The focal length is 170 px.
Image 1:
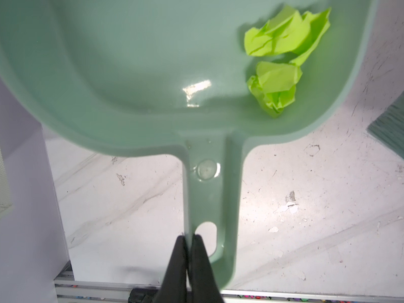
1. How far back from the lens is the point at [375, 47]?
~11.1 in
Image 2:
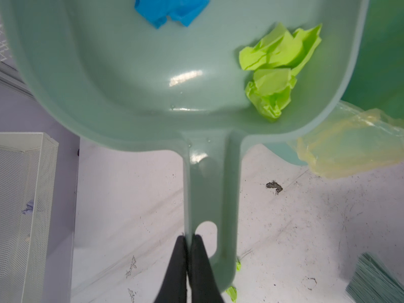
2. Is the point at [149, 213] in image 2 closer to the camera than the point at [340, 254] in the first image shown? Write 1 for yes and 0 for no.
0
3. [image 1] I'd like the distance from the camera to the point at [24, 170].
~14.0 in
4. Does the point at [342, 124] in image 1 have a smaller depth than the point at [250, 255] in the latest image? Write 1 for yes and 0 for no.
1
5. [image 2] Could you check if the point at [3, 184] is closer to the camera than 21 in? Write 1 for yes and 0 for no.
1
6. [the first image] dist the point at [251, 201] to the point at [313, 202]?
~4.2 in
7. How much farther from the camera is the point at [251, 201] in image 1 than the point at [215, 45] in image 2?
9.0 in
